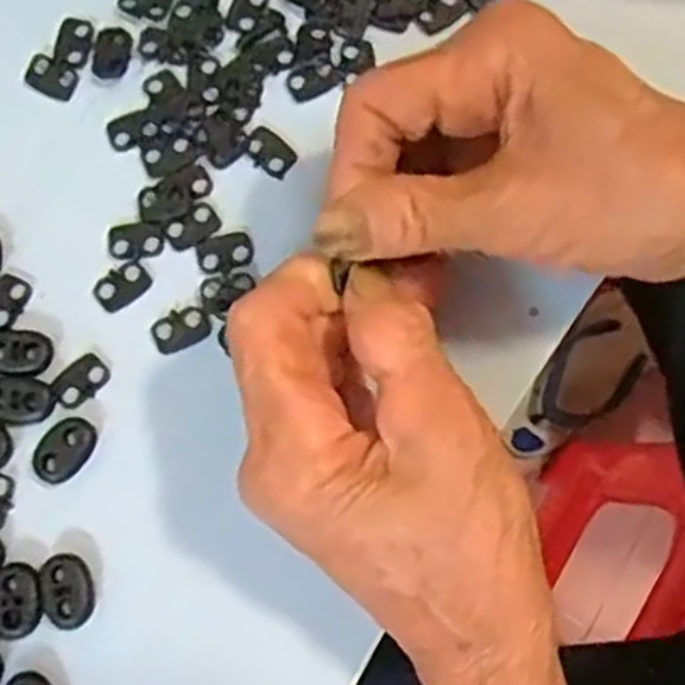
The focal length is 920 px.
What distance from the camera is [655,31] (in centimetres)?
32.7

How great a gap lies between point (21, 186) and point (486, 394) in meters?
0.172

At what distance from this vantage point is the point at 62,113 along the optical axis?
323mm

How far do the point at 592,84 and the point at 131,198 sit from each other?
15.7 cm

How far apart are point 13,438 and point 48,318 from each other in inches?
1.59

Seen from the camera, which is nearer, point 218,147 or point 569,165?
point 569,165

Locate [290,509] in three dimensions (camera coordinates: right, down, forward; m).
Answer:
(-0.013, 0.042, 0.233)

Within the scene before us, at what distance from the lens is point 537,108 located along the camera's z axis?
0.238 meters

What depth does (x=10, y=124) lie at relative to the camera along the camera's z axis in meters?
0.323

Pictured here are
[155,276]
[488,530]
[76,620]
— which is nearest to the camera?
[488,530]

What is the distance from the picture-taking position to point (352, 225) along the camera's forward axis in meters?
0.247

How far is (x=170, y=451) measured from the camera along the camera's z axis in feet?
0.965

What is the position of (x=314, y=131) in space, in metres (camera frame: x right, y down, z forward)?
(-0.009, -0.072, 0.317)

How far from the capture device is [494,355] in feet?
1.002

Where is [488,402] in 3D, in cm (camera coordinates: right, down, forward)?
(4.9, 2.0, 30.5)

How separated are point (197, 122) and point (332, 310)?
0.100m

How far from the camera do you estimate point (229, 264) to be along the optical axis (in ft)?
1.012

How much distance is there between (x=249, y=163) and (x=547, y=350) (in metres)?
0.119

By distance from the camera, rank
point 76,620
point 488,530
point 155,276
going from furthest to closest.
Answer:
point 155,276 > point 76,620 > point 488,530

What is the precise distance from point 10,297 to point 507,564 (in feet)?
0.600

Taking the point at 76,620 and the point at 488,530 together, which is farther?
the point at 76,620

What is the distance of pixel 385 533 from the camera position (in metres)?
0.230

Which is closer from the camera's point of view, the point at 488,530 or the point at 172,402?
the point at 488,530
